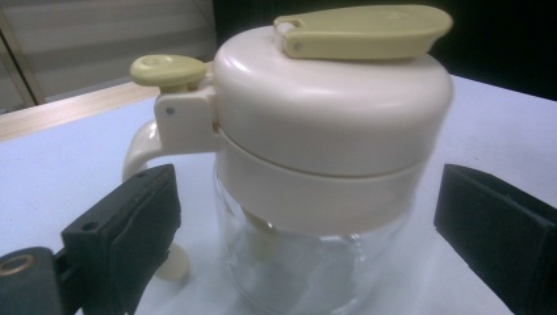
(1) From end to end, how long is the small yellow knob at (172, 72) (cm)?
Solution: Around 2.0 centimetres.
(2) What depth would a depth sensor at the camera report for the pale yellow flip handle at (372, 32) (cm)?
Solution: Around 7.8 centimetres.
